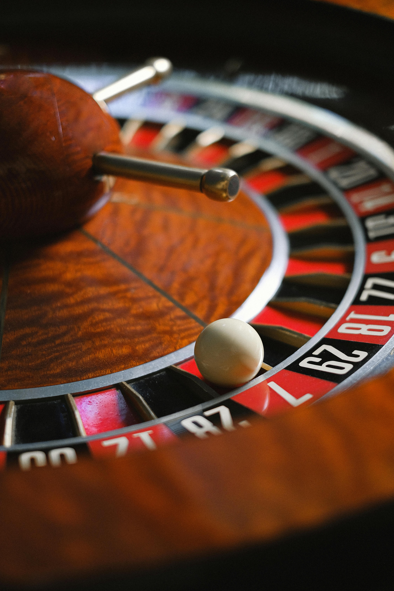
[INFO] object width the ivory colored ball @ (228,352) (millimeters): 18
